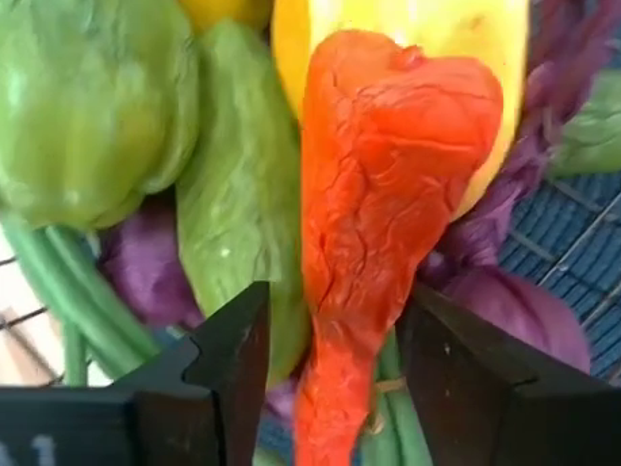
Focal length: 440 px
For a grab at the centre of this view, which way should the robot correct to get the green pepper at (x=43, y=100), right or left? left
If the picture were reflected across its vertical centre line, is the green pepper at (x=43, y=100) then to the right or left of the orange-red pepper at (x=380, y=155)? right
